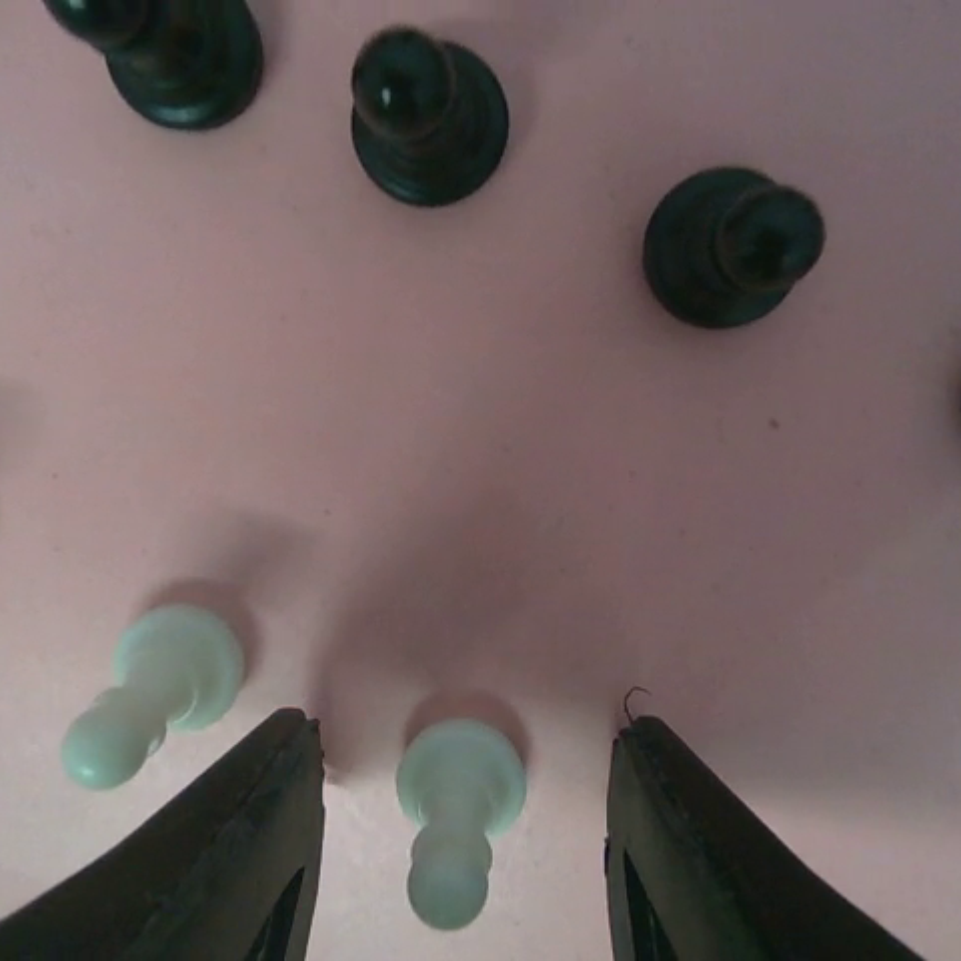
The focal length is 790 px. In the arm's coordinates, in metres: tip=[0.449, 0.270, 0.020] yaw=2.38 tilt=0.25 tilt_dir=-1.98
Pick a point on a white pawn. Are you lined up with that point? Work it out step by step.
White pawn: at (461, 801)
Where the gripper would land: (472, 757)
Error right in the picture: about 0.000 m
Error up in the picture: about -0.001 m
Picture right, in the arm's axes = (cos(yaw), sin(yaw)) = (cos(2.38), sin(2.38)) = (-0.724, 0.690)
Picture up, in the arm's axes = (-sin(yaw), cos(yaw)) = (-0.690, -0.724)
Move = error right * picture right + error up * picture up = 0.000 * (-0.724, 0.690) + (-0.001) * (-0.690, -0.724) = (0.001, 0.001) m
Goal = tip + move = (0.449, 0.270) + (0.001, 0.001) = (0.450, 0.271) m
Length of the move = sqrt(0.001^2 + 0.001^2) = 0.001 m
Lined up (within 0.02 m)? 0.001 < 0.02, so yes
